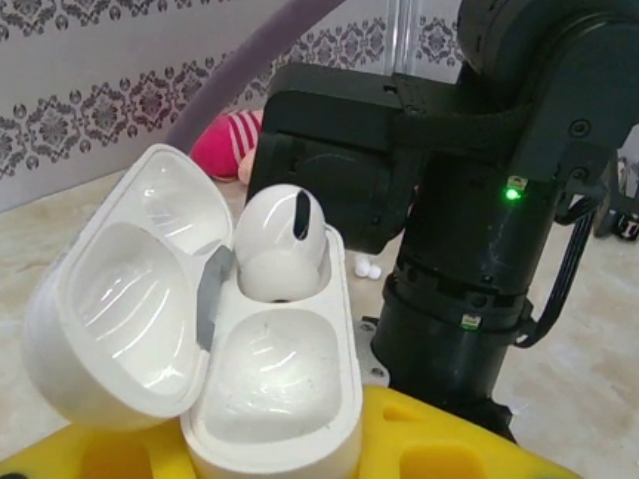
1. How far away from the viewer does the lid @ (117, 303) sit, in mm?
Roughly 72 millimeters from the viewpoint.
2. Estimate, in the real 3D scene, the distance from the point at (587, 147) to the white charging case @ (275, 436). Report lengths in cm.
It's about 16.3 centimeters.
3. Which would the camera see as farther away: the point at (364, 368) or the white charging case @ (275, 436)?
The point at (364, 368) is the farther one.
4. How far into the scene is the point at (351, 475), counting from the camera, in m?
It's 0.071 meters away.
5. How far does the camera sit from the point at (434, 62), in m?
The point at (434, 62) sits about 0.930 meters away.
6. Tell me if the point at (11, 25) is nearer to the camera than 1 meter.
Yes
